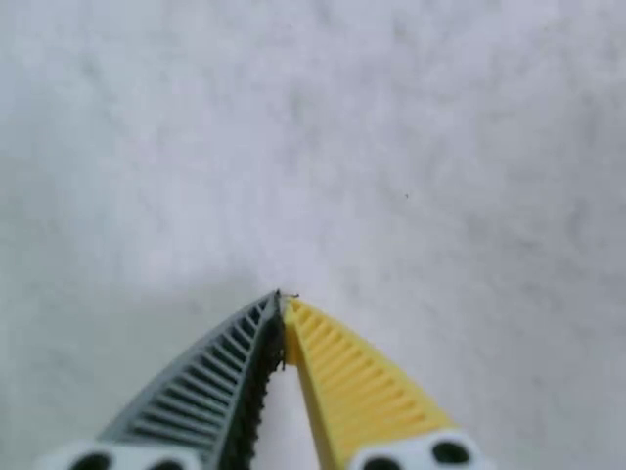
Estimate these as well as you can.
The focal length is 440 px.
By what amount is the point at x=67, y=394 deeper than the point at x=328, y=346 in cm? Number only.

3.2

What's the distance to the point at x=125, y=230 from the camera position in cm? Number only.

14.6

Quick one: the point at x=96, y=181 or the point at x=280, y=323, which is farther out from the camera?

point at x=96, y=181

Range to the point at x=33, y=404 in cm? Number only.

14.0

